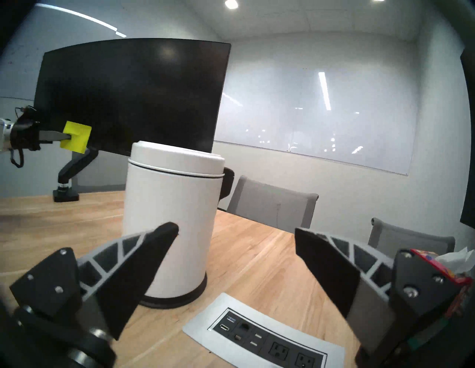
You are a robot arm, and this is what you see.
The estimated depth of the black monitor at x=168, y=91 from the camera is 0.48 m.
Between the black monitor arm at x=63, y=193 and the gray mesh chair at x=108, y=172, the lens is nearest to the black monitor arm.
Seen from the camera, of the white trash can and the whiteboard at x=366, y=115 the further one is the whiteboard.
